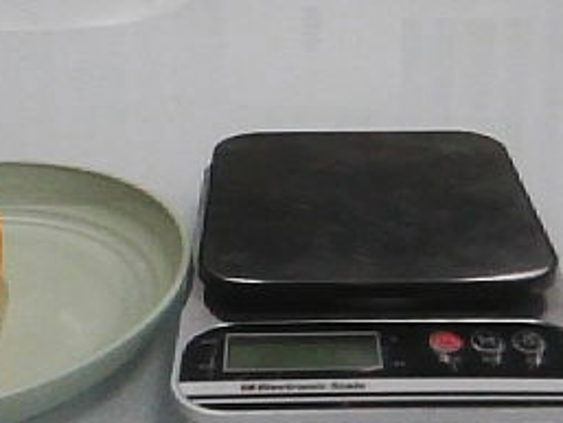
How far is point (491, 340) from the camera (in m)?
0.379
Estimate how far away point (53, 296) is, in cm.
44.5
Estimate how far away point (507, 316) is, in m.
0.395
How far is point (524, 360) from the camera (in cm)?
37.3
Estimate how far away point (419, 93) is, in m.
0.698
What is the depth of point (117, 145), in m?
0.621
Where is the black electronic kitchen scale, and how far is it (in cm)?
(371, 283), 39.4 cm
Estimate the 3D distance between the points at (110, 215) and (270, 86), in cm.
24.3
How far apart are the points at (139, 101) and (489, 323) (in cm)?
35.6
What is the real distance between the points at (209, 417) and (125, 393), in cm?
6.4
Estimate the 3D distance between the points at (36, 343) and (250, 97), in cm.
31.2
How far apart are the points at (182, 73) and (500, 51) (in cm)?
22.7
